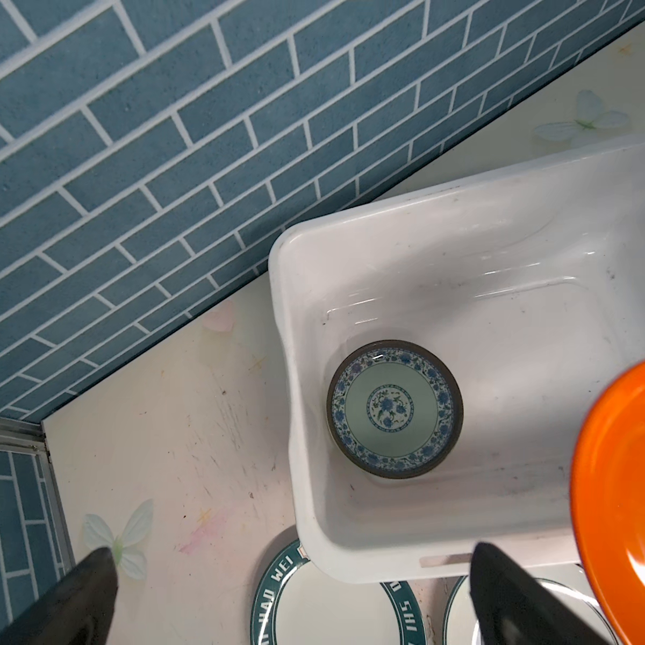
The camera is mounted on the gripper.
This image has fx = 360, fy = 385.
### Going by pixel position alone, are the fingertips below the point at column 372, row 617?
No.

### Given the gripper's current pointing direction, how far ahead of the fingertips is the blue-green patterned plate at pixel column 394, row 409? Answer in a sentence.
Along the gripper's pointing direction, the blue-green patterned plate at pixel column 394, row 409 lies ahead of the fingertips by 29.1 centimeters.

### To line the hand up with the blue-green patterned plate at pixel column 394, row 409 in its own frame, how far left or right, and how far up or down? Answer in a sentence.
Move the gripper 12.8 centimeters to the right and 16.1 centimeters down.

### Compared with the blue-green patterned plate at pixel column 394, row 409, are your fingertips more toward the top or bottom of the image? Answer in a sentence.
The fingertips are nearer the bottom of the image than the blue-green patterned plate at pixel column 394, row 409.

